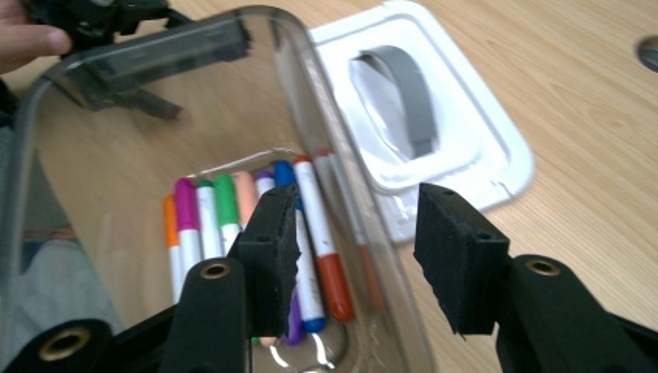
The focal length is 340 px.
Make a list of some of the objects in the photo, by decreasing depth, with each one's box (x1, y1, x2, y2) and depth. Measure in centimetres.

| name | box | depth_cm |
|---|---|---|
| white plastic lid | [312, 2, 534, 242] | 28.2 |
| marker | [255, 171, 275, 197] | 27.3 |
| marker | [214, 174, 241, 253] | 27.3 |
| marker | [233, 171, 259, 228] | 26.7 |
| marker | [174, 177, 202, 278] | 25.7 |
| marker | [196, 180, 225, 260] | 25.3 |
| marker | [163, 194, 185, 303] | 25.1 |
| marker | [293, 155, 354, 322] | 23.7 |
| marker | [273, 160, 326, 333] | 23.4 |
| marker | [286, 288, 306, 347] | 22.6 |
| clear plastic container | [0, 6, 436, 371] | 14.3 |

